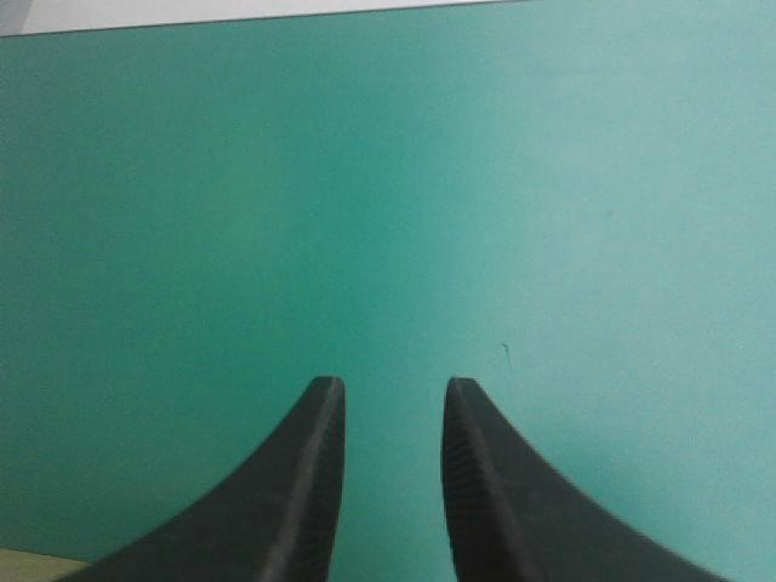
How far apart sideways are the gripper tips and the teal-green cover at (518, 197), and in what direction? 0.068 m to the right.
Determine if the end effector, advanced 0.1 m along its pointing direction, would still be short of the teal-green cover. Answer yes or no. Yes.
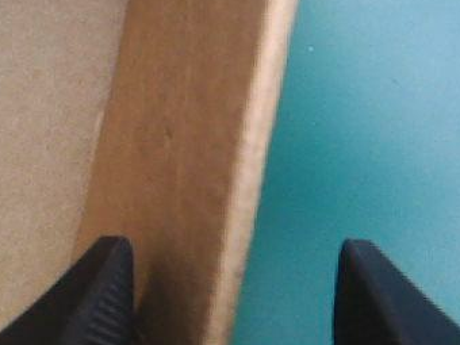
How far apart sideways are the gripper tips and the brown box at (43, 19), and in what direction? 0.053 m to the left.
Determine if the end effector, advanced 0.04 m along its pointing direction, would still be short of the brown box. Answer yes or no. Yes.
